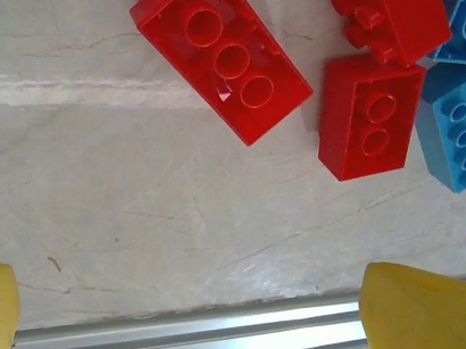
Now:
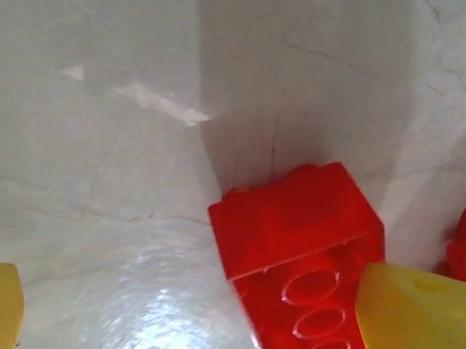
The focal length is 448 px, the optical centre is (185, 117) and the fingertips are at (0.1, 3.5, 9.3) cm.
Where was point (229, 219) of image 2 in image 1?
[139, 8]
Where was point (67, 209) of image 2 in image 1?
[48, 49]
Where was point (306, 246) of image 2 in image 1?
out of view
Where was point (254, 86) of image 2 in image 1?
out of view
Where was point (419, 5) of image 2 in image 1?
out of view
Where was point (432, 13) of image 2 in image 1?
out of view
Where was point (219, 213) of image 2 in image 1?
[135, 9]
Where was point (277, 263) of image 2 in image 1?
[164, 5]
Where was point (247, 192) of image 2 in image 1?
out of view
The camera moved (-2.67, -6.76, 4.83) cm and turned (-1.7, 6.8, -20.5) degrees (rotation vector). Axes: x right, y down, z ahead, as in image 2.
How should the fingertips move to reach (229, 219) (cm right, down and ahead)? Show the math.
In image 1: (139, 8)
Lens distortion: small
Without the rotation = (139, 8) rotated by (1.7, -6.8, 20.5) degrees = (130, -27)
Parallax in y = -27 - 219 = -246 px
Pixels from centre = -27 - 117 = -144 px
Depth = (focal length * move down - pixels from centre * move ahead) / parallax = (448 * (-6.76) - (-144) * 4.83) / (-246) = (-3028.48 - (-695.52)) / (-246) = -2332.96 / (-246) = 9.5 cm
Right of the camera = (x - centre x) * depth / focal length = (229 - 185) * 9.5 / 448 = 0.9 cm
Down from the camera = (y - centre y) * depth / focal length = (219 - 117) * 9.5 / 448 = 2.2 cm
Offset = (right, down, depth) - fingertips = (0.9, 2.2, 9.5) - (0.1, 3.5, 9.3) = (0.8, -1.3, 0.2) cm
Would the fingertips close on that exact spot? maybe
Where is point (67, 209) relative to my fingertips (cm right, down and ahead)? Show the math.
In image 1: (48, 49)
Lens distortion: small
Without the rotation = (48, 49) rotated by (1.7, -6.8, 20.5) degrees = (25, -23)
Parallax in y = -23 - 209 = -232 px
Pixels from centre = -23 - 117 = -140 px
Depth = (focal length * move down - pixels from centre * move ahead) / parallax = (448 * (-6.76) - (-140) * 4.83) / (-232) = (-3028.48 - (-676.2)) / (-232) = -2352.28 / (-232) = 10.1 cm
Right of the camera = (x - centre x) * depth / focal length = (67 - 185) * 10.1 / 448 = -2.7 cm
Down from the camera = (y - centre y) * depth / focal length = (209 - 117) * 10.1 / 448 = 2.1 cm
Offset = (right, down, depth) - fingertips = (-2.7, 2.1, 10.1) - (0.1, 3.5, 9.3) = (-2.8, -1.4, 0.8) cm
Would the fingertips close on that exact spot? maybe
